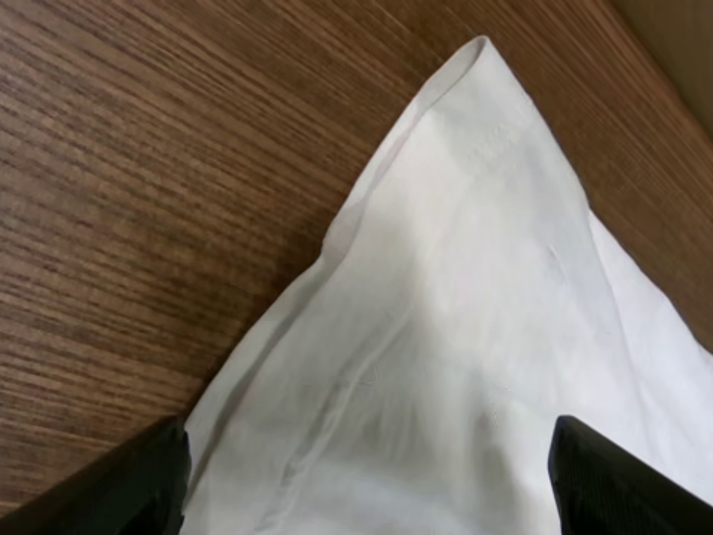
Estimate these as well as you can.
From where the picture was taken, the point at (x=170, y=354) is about 11.1 cm away.
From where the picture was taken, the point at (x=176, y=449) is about 9.1 cm away.
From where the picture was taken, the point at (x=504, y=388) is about 15.8 cm away.
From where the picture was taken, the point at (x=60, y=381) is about 10.1 cm away.
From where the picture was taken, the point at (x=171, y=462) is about 8.8 cm away.
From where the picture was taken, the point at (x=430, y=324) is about 14.2 cm away.
